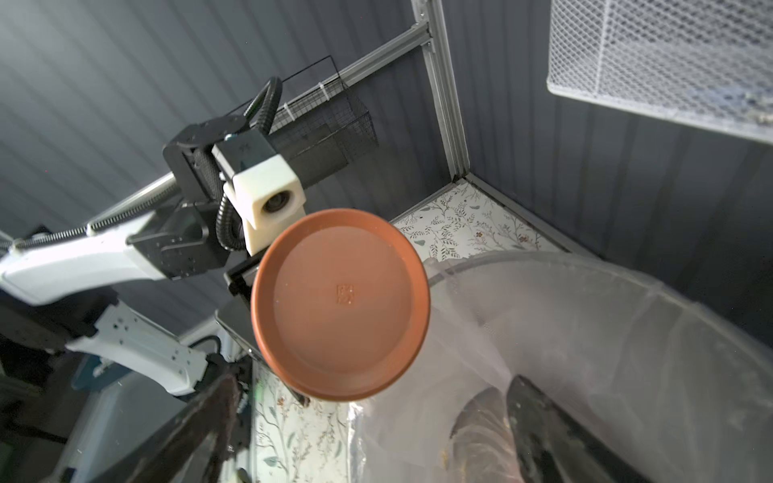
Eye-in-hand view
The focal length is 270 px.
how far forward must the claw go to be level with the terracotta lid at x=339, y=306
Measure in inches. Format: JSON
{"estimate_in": 1.2}
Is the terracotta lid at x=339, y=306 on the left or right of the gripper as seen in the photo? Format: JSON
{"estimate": "left"}
